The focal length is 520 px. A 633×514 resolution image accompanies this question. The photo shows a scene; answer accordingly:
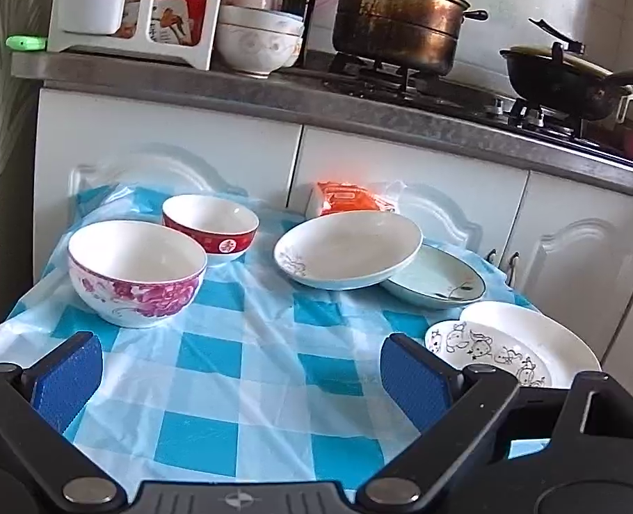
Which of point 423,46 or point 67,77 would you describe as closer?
point 67,77

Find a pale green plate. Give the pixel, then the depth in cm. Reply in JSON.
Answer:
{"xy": [440, 275], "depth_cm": 70.8}

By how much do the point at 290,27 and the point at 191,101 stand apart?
0.182 m

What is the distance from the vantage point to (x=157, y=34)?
681 millimetres

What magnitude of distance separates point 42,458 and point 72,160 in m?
0.781

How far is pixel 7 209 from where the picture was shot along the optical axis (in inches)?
32.11

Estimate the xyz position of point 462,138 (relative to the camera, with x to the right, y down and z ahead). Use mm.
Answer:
(227, -178, 763)

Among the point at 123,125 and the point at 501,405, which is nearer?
the point at 501,405

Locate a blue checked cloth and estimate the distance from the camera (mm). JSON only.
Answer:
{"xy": [266, 367], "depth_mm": 438}

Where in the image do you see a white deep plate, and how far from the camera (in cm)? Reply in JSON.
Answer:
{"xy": [348, 250], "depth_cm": 66.2}

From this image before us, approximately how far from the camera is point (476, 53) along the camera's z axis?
129.5 cm

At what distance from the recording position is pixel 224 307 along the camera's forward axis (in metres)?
0.516

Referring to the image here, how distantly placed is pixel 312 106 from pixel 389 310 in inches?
12.56

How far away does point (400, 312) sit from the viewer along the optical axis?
0.588 meters

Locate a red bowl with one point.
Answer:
[212, 223]

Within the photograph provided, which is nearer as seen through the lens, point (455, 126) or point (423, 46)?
point (455, 126)

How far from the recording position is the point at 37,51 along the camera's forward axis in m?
0.648

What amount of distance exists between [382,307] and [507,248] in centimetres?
39.2

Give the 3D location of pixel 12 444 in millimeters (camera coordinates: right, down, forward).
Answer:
(-45, 30, 65)

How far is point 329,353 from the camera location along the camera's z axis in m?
0.482

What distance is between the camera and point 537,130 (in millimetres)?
887

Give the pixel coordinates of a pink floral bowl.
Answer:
(135, 272)
